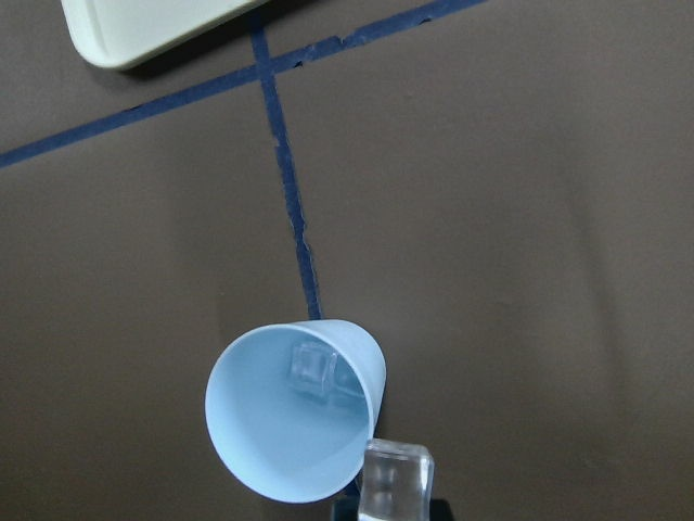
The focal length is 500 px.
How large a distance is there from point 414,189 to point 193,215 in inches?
5.54

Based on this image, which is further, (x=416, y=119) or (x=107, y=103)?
(x=107, y=103)

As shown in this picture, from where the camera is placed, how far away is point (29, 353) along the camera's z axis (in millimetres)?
357

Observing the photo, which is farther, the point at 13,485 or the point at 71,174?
the point at 13,485

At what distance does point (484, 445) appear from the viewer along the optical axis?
0.274m

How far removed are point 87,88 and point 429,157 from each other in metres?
0.235

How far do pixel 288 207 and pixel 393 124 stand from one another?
7.8 centimetres

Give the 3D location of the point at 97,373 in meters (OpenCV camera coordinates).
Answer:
(-0.171, 0.079, 0.342)

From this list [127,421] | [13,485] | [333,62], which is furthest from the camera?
[13,485]

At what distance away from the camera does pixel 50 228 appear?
34.7 cm

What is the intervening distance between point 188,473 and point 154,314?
4.18 inches

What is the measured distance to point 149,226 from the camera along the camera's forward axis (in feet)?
1.070

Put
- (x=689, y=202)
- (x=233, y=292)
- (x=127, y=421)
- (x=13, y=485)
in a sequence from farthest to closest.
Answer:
(x=13, y=485) > (x=127, y=421) > (x=233, y=292) > (x=689, y=202)

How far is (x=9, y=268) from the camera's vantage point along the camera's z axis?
0.359 m

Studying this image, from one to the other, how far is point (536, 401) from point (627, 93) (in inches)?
6.44

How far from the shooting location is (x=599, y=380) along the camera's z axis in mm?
257

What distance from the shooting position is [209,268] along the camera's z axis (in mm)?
315

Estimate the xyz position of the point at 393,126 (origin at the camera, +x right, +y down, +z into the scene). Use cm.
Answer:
(2.6, -7.4, 28.1)

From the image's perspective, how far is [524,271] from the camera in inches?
10.43

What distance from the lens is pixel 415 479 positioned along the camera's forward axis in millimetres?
145

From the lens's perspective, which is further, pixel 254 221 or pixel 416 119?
pixel 254 221

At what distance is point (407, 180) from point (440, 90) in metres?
0.052

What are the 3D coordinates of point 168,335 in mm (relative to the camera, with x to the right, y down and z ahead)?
(-116, 50, 325)
